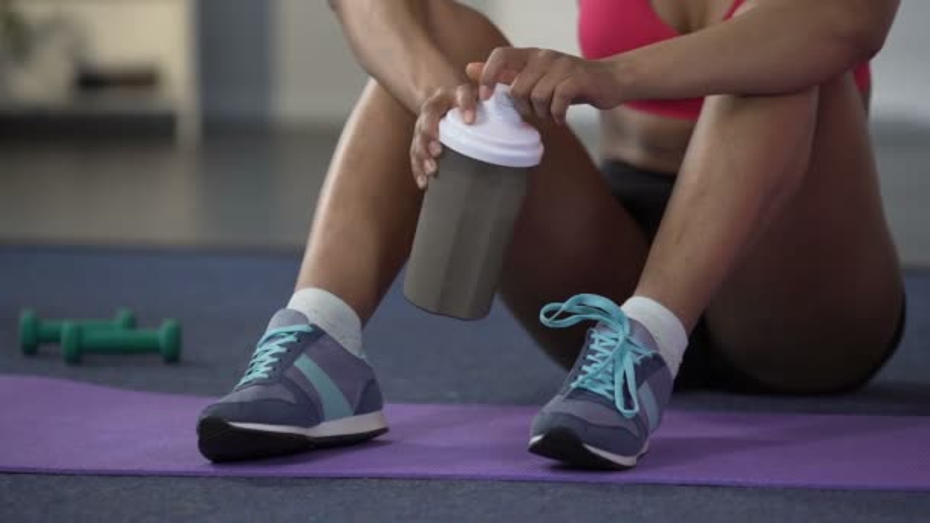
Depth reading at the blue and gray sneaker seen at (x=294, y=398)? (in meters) About 2.07 m.
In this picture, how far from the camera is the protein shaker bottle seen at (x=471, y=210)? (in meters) Looks like 2.01 m.
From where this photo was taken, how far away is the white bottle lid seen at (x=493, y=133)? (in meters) I'd say 1.98 m.
